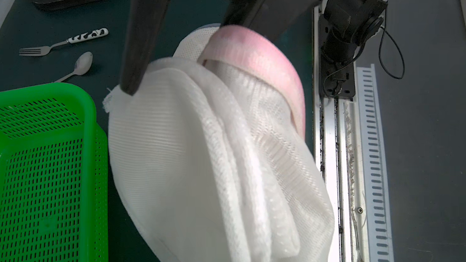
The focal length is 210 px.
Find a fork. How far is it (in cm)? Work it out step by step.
Position in the image: (40, 51)
Endpoints: (19, 55), (108, 32)
Apparent span = √((108 − 19)² + (55 − 32)²) = 92 px
True span ≈ 19.2 cm
Distance = focal length × true span ÷ apparent span = 210 × 19.2 ÷ 92 = 43.8 cm
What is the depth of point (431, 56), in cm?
46.3
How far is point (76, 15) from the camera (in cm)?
49.8
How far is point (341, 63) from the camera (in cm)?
43.8
